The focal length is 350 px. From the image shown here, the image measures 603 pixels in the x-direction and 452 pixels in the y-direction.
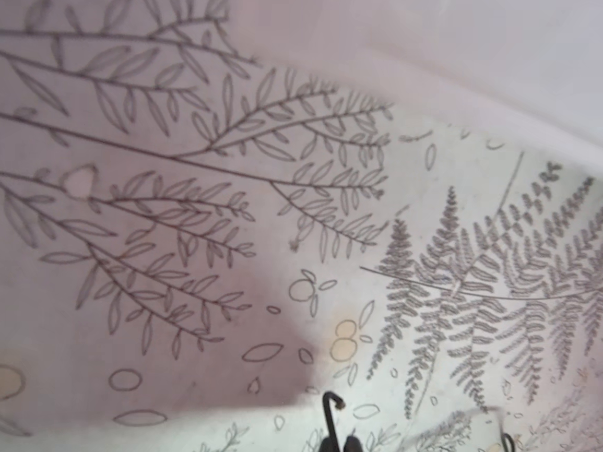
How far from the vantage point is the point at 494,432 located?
0.142m

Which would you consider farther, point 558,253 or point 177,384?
point 558,253

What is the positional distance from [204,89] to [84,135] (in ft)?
0.075

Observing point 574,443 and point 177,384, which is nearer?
point 177,384

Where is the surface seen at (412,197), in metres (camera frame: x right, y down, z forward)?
(0.031, -0.007, 0.096)

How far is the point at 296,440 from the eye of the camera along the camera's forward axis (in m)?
0.106

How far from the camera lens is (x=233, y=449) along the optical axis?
0.324ft

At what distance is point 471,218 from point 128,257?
94 millimetres

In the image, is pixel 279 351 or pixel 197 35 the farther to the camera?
pixel 279 351

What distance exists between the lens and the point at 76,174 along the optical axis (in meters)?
0.071

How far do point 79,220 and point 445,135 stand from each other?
0.287 ft

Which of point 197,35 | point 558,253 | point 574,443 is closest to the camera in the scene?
point 197,35

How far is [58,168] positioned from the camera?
70mm

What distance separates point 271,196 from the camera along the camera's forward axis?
0.084 meters

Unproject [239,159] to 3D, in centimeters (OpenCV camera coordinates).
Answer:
(-1.3, -1.3, 8.0)

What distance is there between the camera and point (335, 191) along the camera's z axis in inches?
3.48

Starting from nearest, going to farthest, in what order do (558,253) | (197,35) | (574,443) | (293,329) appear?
(197,35)
(293,329)
(558,253)
(574,443)

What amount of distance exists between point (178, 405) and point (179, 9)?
0.270 feet

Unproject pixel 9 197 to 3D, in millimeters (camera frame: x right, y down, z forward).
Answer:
(-51, -5, 69)

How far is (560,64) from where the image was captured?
0.051 metres

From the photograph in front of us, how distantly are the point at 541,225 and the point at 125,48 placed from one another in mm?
129

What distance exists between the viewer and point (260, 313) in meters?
0.091
